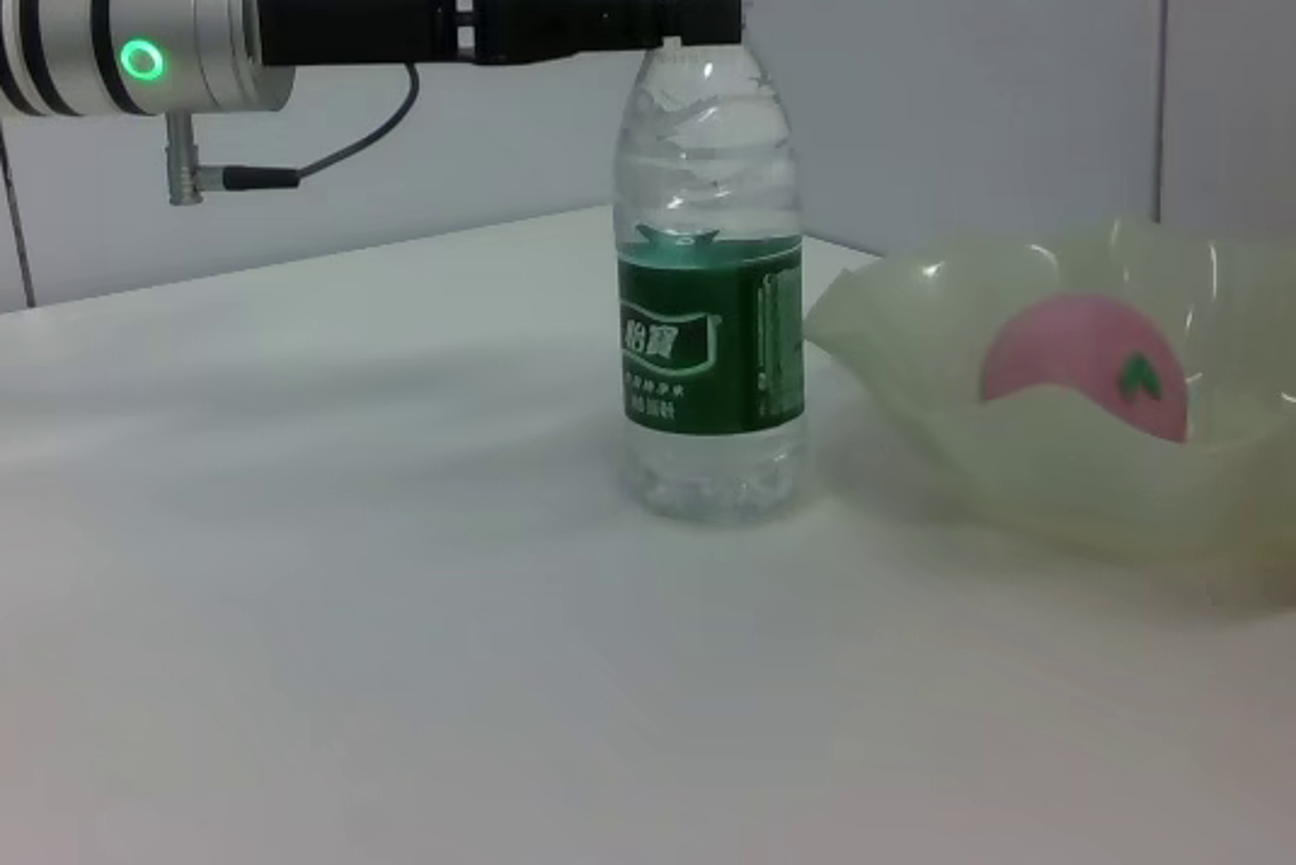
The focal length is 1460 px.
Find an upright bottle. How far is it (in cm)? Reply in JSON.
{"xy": [710, 308], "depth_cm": 44.3}
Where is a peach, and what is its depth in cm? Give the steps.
Location: (1084, 362)
Endpoints: (997, 337), (1186, 379)
Apparent size = sqrt((1186 - 997)**2 + (379 - 337)**2) = 194 px
True size ~ 6.1 cm
Distance = focal length * true size / apparent size = 1460 * 6.1 / 194 = 45.9 cm
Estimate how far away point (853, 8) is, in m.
0.767
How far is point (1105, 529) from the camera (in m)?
0.424
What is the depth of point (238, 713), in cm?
38.5
